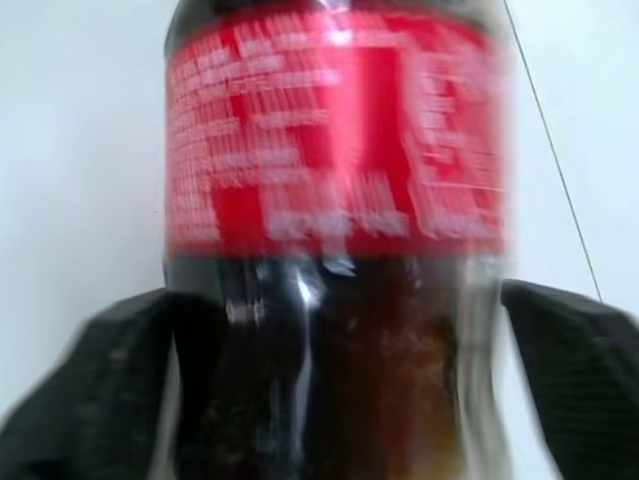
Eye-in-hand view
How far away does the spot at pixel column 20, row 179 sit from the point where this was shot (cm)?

9.9 centimetres.

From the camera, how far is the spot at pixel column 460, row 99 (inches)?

3.1 inches.

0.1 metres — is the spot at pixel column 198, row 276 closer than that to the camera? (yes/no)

Yes.

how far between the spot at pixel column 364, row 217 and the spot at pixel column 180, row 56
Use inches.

1.6 inches.

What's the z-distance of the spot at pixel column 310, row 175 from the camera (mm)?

71 millimetres.

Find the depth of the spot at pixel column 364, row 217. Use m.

0.071 metres.

